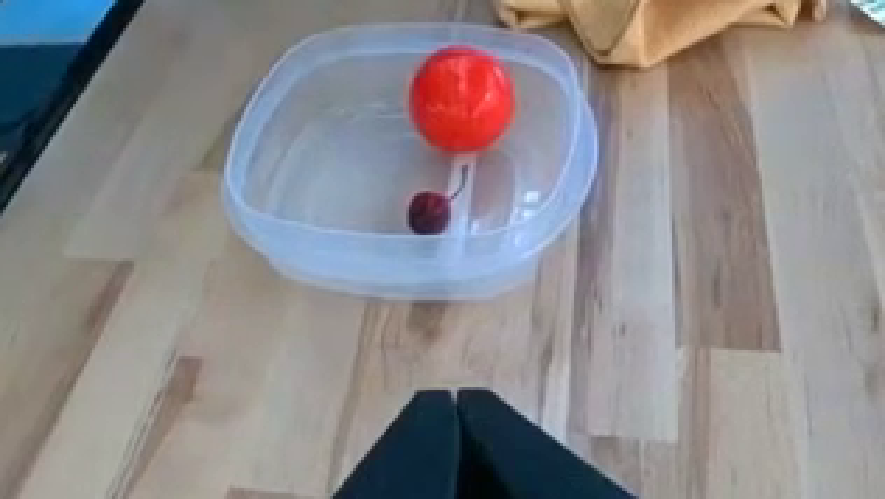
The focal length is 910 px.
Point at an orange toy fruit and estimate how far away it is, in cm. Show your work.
Position in the image: (460, 96)
Opposite edges: (424, 62), (498, 135)
Size in the image = sqrt((498 - 424)^2 + (135 - 62)^2) = 104 px
Physical size: about 5.3 cm
Depth = focal length * physical size / size in the image = 910 * 5.3 / 104 = 46.4 cm
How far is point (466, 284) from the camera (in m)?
0.428
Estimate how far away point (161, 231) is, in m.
0.488
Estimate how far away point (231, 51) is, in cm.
60.3
